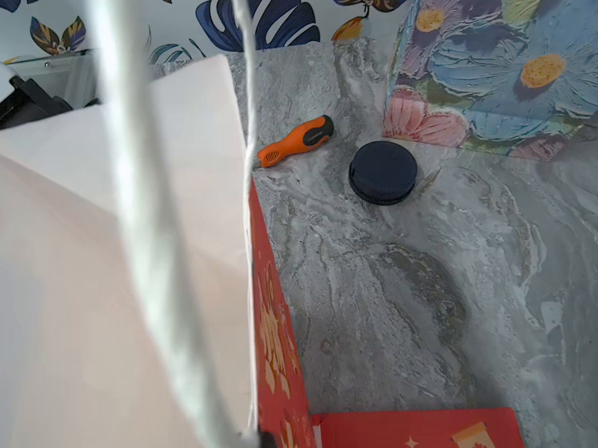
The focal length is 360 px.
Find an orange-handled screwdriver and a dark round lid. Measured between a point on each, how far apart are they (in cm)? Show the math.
Orange-handled screwdriver: at (313, 132), depth ~ 47.7 cm
Dark round lid: at (381, 175), depth ~ 44.4 cm
Offset in the image plane ~ 9.9 cm
Depth offset = 47.7 - 44.4 = 3.3 cm
Total distance = sqrt(offset in the image plane**2 + depth offset**2) = sqrt(9.9**2 + 3.3**2) = 10.4 cm
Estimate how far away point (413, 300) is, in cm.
39.1
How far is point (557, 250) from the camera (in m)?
0.408
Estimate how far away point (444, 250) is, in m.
0.416
